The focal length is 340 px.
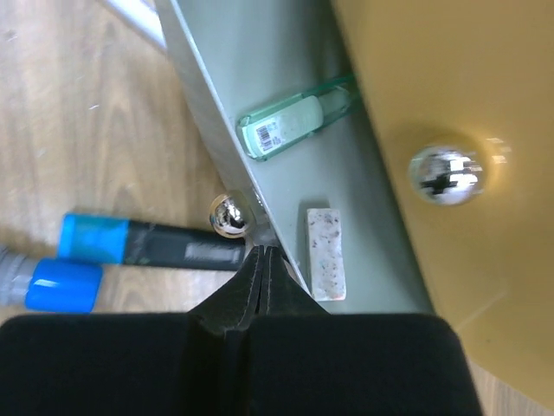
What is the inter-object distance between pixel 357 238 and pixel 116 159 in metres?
0.152

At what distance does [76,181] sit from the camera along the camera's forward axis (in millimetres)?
191

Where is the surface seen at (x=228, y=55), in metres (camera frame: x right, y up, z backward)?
(-0.027, 0.082, -0.179)

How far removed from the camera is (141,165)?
202 millimetres

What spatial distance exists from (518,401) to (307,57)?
16.38 inches

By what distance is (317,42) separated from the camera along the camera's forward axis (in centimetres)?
19.3

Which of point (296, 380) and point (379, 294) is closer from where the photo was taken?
point (296, 380)

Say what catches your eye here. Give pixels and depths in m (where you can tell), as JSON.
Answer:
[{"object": "grey speckled eraser block", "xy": [325, 253]}, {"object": "mint-green labelled stick", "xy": [290, 127], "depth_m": 0.184}]

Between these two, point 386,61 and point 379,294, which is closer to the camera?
point 386,61

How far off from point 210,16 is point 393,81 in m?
0.111

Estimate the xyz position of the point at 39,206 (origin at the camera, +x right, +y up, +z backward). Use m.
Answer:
(-0.134, 0.002, -0.187)

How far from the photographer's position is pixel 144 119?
199 millimetres

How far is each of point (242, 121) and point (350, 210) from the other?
0.084 m

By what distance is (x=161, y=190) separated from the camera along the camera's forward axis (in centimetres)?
20.8

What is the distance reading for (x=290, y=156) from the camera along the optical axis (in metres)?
0.200

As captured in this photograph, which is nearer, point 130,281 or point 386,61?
point 386,61

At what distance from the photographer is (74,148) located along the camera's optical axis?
18.9 cm

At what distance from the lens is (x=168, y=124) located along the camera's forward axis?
0.203 meters
